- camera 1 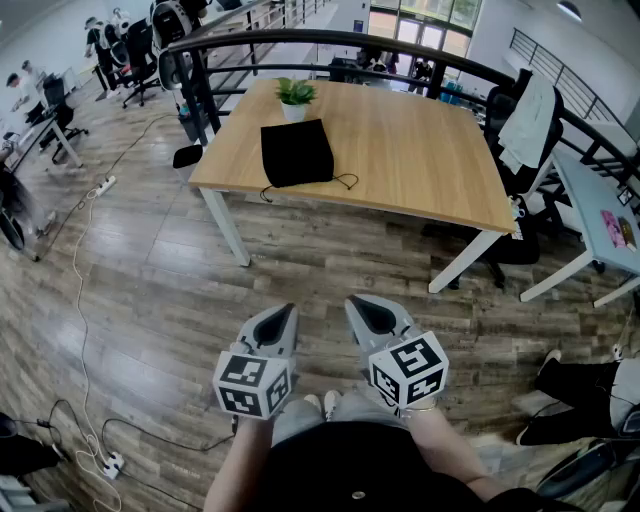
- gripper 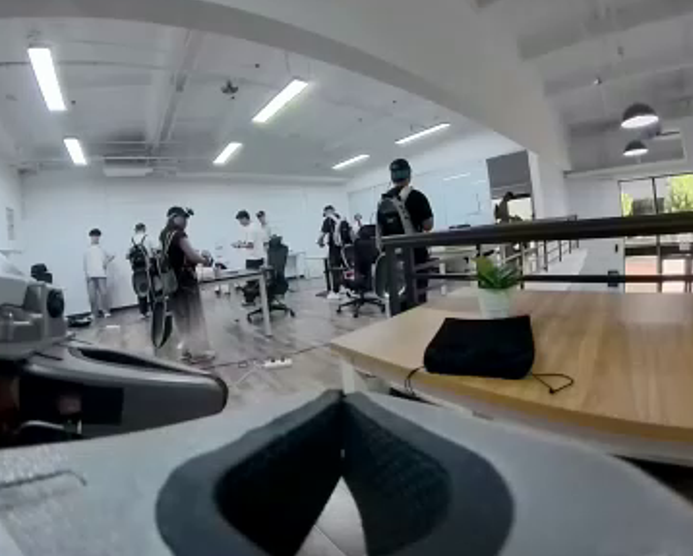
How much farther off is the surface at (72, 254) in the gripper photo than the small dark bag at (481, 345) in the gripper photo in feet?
The surface at (72, 254) in the gripper photo sits 11.2 ft further back.
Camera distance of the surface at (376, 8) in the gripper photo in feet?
About 5.0 ft from the camera.
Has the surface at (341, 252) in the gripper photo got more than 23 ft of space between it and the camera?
No
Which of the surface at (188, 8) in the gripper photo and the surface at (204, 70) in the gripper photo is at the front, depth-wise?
That would be the surface at (188, 8) in the gripper photo.
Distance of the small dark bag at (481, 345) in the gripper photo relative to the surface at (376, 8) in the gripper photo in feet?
It's about 7.1 ft.
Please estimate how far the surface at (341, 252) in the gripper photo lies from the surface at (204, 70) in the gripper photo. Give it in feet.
Estimated: 10.4 ft.
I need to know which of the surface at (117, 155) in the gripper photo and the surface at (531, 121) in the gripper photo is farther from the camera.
The farther one is the surface at (117, 155) in the gripper photo.
